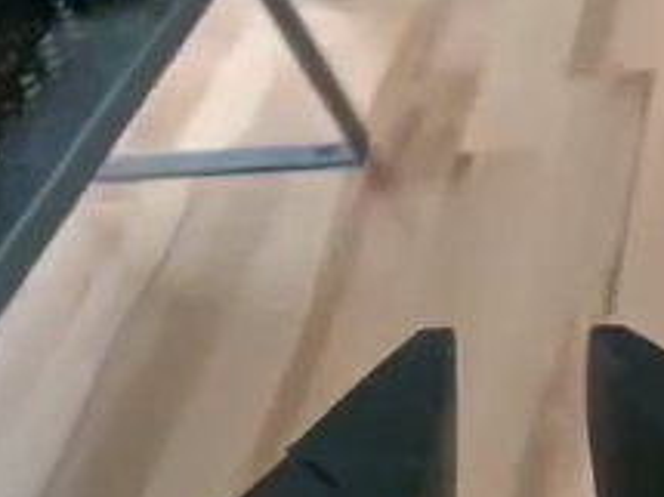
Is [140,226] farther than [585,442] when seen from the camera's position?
Yes

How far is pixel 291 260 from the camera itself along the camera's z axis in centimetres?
46.2

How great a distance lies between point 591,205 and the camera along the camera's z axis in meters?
0.40

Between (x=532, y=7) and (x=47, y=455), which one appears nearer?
(x=47, y=455)

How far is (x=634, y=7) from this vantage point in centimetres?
47.2

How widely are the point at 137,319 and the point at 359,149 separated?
13.1 cm

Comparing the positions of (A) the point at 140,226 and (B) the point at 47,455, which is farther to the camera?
(A) the point at 140,226

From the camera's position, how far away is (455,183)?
17.56 inches

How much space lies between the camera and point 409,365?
0.312 ft

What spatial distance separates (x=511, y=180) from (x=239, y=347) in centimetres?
13.8

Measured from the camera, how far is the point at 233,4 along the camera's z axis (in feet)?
2.16

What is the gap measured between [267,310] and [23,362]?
13.4 centimetres

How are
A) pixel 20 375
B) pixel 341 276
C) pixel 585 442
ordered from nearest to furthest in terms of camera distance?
pixel 585 442 < pixel 341 276 < pixel 20 375

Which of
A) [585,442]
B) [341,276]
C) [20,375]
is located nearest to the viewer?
[585,442]

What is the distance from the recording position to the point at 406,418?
0.269ft

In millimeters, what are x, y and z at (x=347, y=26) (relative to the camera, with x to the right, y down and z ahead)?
(10, -130, 579)

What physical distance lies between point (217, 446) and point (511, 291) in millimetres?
131

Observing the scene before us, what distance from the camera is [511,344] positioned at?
0.37 metres

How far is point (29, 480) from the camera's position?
0.44 m

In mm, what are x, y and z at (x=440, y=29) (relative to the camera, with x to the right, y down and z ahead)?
(59, -119, 534)

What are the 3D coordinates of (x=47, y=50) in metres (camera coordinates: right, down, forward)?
(-0.103, -0.073, 0.374)

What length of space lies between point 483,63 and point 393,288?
0.14m

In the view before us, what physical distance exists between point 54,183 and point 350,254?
0.16 metres
